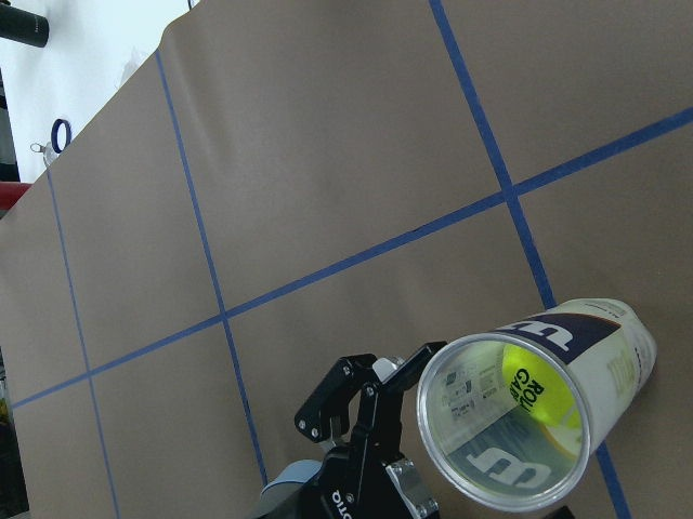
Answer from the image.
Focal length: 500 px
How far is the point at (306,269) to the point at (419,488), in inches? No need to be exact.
13
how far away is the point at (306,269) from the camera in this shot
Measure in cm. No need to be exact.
56
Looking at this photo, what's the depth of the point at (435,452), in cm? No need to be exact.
26
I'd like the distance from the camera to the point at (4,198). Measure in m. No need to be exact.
1.10
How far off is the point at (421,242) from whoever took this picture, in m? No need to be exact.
0.47
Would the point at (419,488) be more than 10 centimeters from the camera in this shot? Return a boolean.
True
